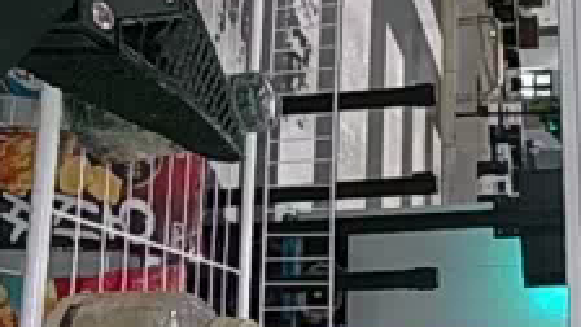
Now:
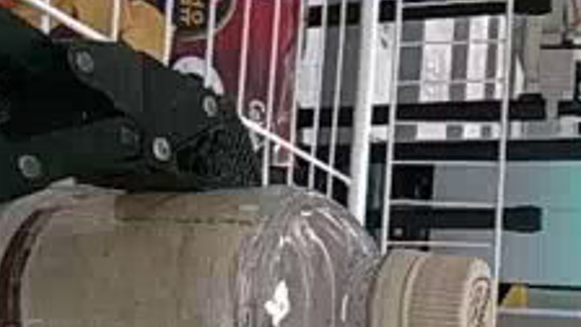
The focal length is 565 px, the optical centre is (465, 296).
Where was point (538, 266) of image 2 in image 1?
[447, 317]
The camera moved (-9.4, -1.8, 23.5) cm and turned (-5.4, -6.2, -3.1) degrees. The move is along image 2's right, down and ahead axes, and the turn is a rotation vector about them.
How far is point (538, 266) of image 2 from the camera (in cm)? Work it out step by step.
In image 1: (447, 317)
Lens distortion: small
Without the rotation = (447, 317) rotated by (5.4, 6.2, 3.1) degrees = (509, 264)
Shift in x = 509 − 538 = -29 px
Pixels from centre = 509 − 465 = 44 px
Depth = (focal length × move right − pixels from centre × move ahead) / shift = (565 × (-9.4) − 44 × 23.5) / (-29) = (-5311 − 1034) / (-29) = -6345 / (-29) = 218.8 cm
